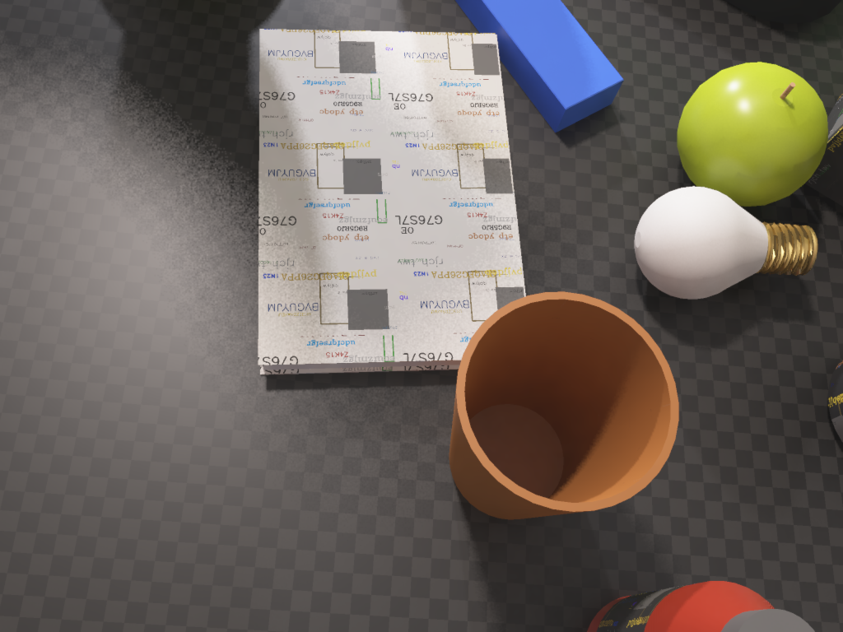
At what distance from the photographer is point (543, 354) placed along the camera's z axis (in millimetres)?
368

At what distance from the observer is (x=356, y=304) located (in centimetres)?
41.7

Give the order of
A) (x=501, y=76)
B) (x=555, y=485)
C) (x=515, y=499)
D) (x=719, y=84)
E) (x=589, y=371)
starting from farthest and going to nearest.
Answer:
1. (x=501, y=76)
2. (x=719, y=84)
3. (x=555, y=485)
4. (x=589, y=371)
5. (x=515, y=499)

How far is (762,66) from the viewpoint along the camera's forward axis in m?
0.43

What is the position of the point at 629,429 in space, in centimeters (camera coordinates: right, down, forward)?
(8.2, 4.5, 34.6)

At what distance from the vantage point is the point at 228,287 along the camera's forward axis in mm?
429

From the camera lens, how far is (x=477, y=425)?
0.41 m

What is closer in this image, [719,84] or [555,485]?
[555,485]

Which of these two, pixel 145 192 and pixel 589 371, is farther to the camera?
pixel 145 192

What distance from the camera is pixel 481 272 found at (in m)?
0.43

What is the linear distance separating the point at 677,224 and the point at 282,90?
0.21 metres

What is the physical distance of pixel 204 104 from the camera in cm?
46.4

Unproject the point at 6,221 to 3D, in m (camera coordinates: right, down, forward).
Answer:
(-0.204, -0.046, 0.429)

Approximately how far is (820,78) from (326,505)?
0.38 metres

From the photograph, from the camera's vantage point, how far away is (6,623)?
0.37m

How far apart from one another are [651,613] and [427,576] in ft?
0.35

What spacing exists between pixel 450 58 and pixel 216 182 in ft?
0.47
